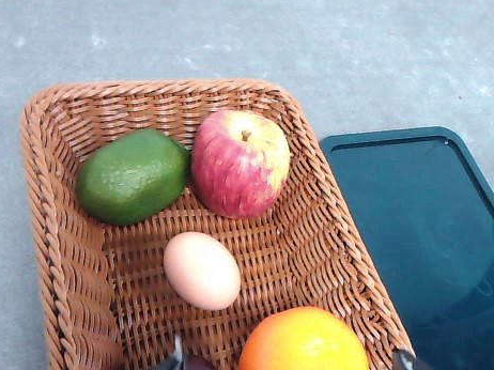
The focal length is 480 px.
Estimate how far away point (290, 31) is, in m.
0.539
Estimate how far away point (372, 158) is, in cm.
46.3
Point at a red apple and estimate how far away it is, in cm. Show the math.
Position in the image: (241, 151)
Edge pixels: (240, 111), (240, 217)
Size in pixels = 217 - 111 = 106 px
Physical size ≈ 7.5 cm
Distance = focal length * physical size / size in pixels = 480 * 7.5 / 106 = 34.0 cm
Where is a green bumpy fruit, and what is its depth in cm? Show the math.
Position in the image: (134, 175)
Edge pixels: (80, 204), (187, 150)
Size in pixels = sqrt((187 - 80)^2 + (204 - 150)^2) = 120 px
Physical size ≈ 8.1 cm
Distance = focal length * physical size / size in pixels = 480 * 8.1 / 120 = 32.4 cm
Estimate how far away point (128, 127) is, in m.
0.367
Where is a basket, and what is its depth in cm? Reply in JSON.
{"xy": [112, 311], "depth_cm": 31.9}
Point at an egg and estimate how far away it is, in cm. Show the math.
Position in the image: (202, 272)
Edge pixels: (170, 239), (233, 302)
Size in pixels = sqrt((233 - 170)^2 + (302 - 239)^2) = 89 px
Physical size ≈ 5.8 cm
Distance = focal length * physical size / size in pixels = 480 * 5.8 / 89 = 31.3 cm
